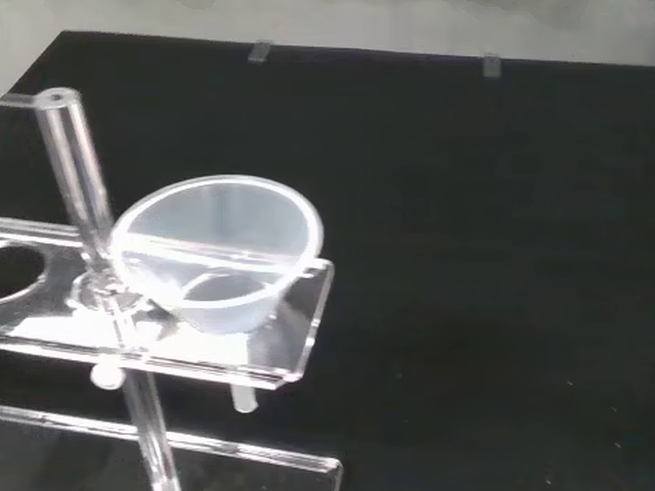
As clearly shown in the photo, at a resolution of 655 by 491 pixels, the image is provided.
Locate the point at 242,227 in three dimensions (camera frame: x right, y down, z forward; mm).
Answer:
(-39, -8, 383)

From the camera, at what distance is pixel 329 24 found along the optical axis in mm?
1246

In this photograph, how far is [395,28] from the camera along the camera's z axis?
48.40 inches

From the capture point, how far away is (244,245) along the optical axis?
0.388m

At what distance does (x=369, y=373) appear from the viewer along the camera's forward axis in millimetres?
583

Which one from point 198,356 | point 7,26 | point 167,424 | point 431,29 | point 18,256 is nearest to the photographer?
point 198,356

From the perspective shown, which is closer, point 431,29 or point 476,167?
point 476,167

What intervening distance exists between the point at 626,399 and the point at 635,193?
23.8 cm

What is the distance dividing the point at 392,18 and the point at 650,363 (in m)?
0.765

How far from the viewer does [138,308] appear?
1.232ft

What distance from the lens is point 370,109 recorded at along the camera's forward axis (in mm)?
849

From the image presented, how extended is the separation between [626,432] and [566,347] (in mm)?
78

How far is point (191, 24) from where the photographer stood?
4.249ft

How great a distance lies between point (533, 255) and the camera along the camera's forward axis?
676 millimetres

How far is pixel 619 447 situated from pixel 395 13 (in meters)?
0.824

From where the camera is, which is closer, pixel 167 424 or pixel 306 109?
pixel 167 424

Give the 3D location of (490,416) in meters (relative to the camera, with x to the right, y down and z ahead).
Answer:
(0.108, 0.113, 0.553)

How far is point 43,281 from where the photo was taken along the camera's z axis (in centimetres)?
39.1

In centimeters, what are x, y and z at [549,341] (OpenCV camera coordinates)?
(16.0, 7.0, 60.3)

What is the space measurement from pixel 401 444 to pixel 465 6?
0.808m

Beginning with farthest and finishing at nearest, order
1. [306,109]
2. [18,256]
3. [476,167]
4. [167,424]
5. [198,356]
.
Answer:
[306,109]
[476,167]
[167,424]
[18,256]
[198,356]

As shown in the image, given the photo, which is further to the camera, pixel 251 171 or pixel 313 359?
pixel 251 171

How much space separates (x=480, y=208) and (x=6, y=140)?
1.483 feet
